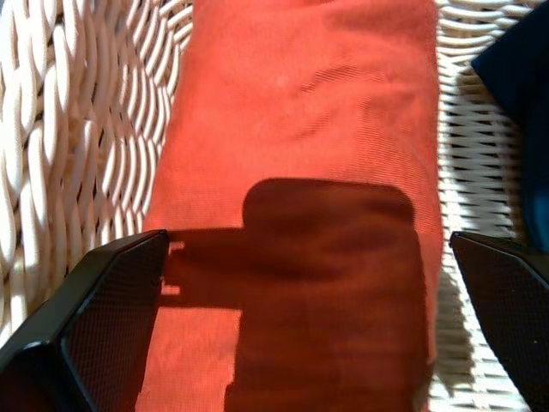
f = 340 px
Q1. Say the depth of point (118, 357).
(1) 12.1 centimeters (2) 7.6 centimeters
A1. (2)

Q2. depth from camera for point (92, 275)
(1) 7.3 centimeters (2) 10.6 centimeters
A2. (1)

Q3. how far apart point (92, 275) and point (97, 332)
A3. 1.2 centimeters.

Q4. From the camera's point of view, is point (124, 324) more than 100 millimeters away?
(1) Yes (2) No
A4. (2)

